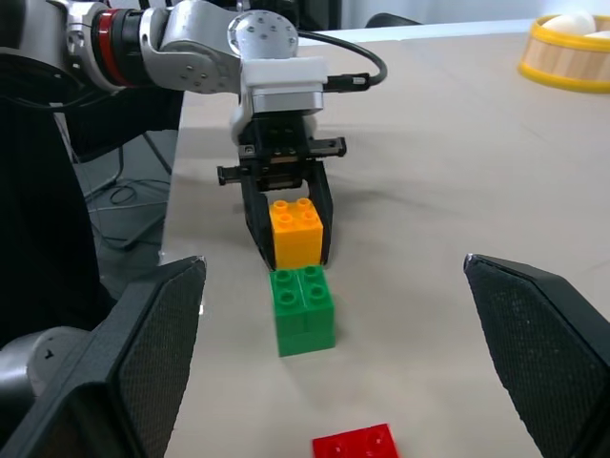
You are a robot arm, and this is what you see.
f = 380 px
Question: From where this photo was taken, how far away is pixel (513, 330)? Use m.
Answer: 0.080 m.

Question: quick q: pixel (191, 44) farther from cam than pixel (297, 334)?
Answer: Yes.

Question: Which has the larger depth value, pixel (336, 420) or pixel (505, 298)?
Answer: Pixel (336, 420).

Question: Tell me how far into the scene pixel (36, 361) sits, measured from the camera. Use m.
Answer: 0.312 m.

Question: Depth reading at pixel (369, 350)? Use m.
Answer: 0.215 m.

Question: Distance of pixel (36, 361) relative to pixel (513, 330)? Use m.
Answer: 0.363 m.

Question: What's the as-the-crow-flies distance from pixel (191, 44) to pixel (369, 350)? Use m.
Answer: 0.235 m.

